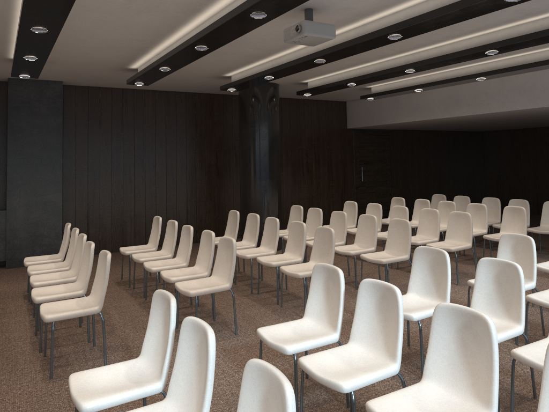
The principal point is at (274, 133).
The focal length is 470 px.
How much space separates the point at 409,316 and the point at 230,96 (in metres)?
7.39

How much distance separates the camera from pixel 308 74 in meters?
8.12

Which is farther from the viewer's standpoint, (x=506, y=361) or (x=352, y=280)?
(x=352, y=280)

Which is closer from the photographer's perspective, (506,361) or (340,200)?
(506,361)

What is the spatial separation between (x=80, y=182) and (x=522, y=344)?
24.4ft

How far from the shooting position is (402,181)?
12880 mm

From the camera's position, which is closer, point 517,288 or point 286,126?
point 517,288

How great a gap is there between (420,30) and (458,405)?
3329mm

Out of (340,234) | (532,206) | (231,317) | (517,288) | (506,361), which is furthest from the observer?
(532,206)

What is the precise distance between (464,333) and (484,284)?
1.36m

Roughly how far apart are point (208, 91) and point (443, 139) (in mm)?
7554

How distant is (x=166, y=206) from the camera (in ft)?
31.2

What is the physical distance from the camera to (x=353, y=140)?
12.1 meters

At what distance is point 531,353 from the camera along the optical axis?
2.87m

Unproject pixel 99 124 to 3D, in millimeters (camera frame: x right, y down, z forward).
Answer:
(-3330, -165, 8938)

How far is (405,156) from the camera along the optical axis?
13004 millimetres

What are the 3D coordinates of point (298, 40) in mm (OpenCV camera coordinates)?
(233, -905, 4582)

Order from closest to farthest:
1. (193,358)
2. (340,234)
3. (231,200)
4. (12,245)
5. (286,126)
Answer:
1. (193,358)
2. (340,234)
3. (12,245)
4. (231,200)
5. (286,126)

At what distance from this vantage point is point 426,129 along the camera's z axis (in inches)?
509

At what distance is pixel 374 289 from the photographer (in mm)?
3024

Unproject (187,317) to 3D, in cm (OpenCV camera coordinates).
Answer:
(-44, 94, 239)

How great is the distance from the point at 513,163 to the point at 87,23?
1287cm

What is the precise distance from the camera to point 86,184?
875 cm
